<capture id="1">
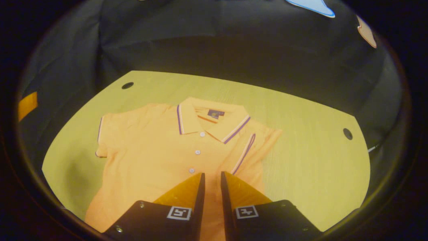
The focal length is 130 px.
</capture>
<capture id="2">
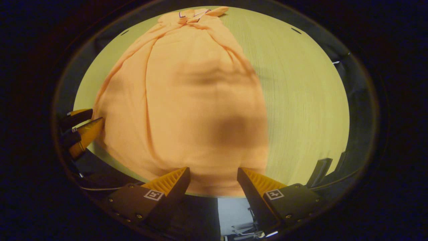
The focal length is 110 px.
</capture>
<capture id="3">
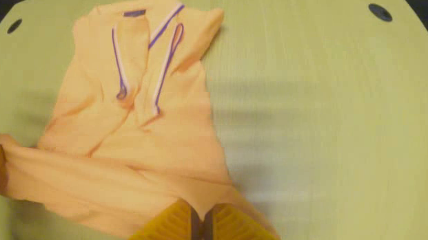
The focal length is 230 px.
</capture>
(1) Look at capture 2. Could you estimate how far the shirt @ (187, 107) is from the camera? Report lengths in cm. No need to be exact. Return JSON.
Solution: {"result_cm": 12}
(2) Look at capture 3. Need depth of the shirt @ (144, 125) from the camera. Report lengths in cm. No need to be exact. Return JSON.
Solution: {"result_cm": 22}
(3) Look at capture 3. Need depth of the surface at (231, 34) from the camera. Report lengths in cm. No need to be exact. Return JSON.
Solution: {"result_cm": 29}
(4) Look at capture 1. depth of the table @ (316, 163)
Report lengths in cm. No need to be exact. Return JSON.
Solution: {"result_cm": 21}
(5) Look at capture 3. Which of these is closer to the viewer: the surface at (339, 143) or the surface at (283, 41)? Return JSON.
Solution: {"result": "surface at (339, 143)"}
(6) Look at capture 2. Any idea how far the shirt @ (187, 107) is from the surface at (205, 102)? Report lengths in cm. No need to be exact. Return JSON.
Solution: {"result_cm": 2}
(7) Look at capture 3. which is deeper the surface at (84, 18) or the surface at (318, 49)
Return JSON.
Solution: {"result": "surface at (84, 18)"}
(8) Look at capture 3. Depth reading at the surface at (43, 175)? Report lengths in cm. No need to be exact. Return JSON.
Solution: {"result_cm": 19}
